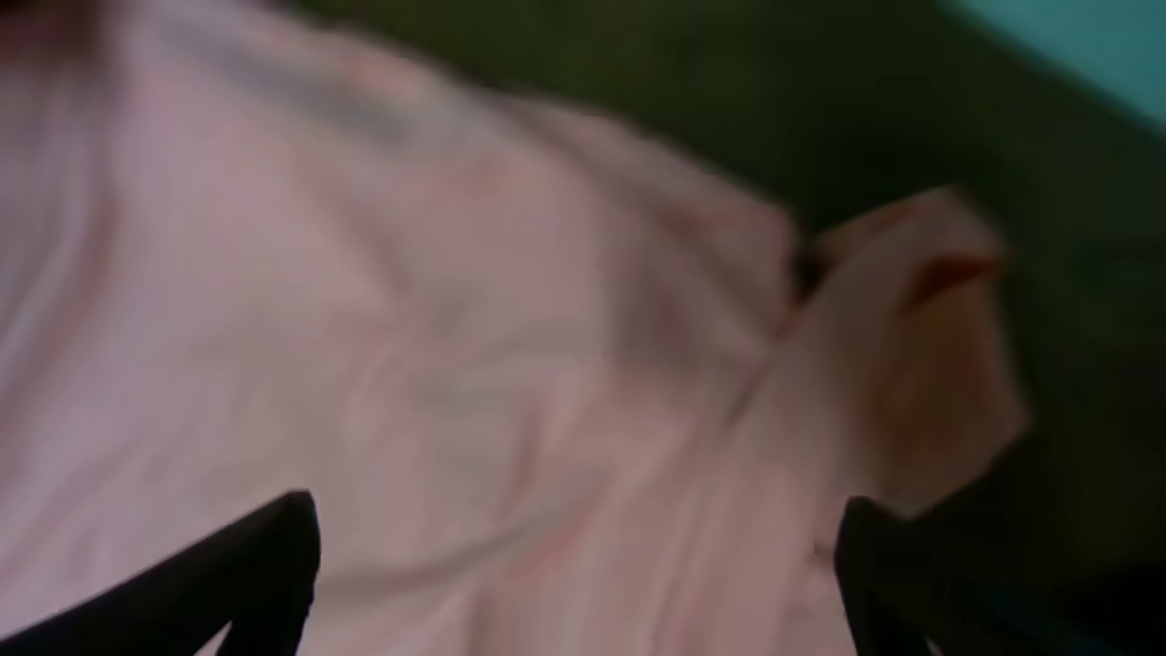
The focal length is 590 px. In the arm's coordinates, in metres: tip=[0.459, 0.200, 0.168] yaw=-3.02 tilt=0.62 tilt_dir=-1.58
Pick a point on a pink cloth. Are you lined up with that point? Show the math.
Pink cloth: pixel (383, 290)
Where the gripper would land if lowered straight down: (542, 473)
Gap right in the picture ≈ -0.075 m
Gap up in the picture ≈ 0.082 m
Picture right, in the arm's axes = (cos(yaw), sin(yaw)) = (cos(-3.02), sin(-3.02)) = (-0.993, -0.121)
Picture up, in the arm's axes = (-sin(yaw), cos(yaw)) = (0.121, -0.993)
Move = gap right × picture right + gap up × picture up = -0.075 × (-0.993, -0.121) + 0.082 × (0.121, -0.993) = (0.084, -0.072) m
New position = tip + move = (0.459, 0.200) + (0.084, -0.072) = (0.543, 0.128) m
Distance to move = √(0.084² + (-0.072)²) = 0.111 m
Lined up (within 0.02 m)? 0.111 ≥ 0.02, so no
